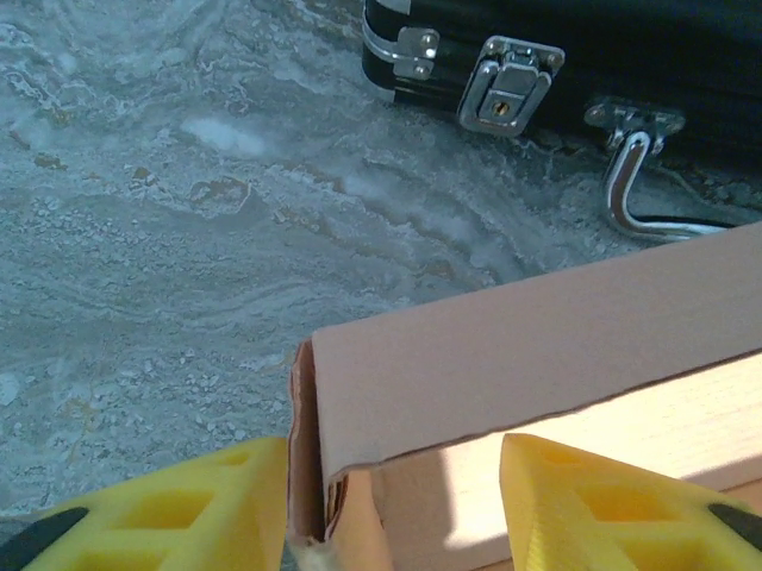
With the gripper camera view in mind, would the metal latch at pixel (x=514, y=71) be narrower than 5 cm? Return a boolean.
True

For the box at pixel (x=389, y=452) to reach the black case at pixel (x=664, y=70), which vertical direction in the image does it need to move?
Up.

Along the horizontal axis of the image, is the metal latch at pixel (x=514, y=71) left or right of the black case at pixel (x=664, y=70)?
Left.

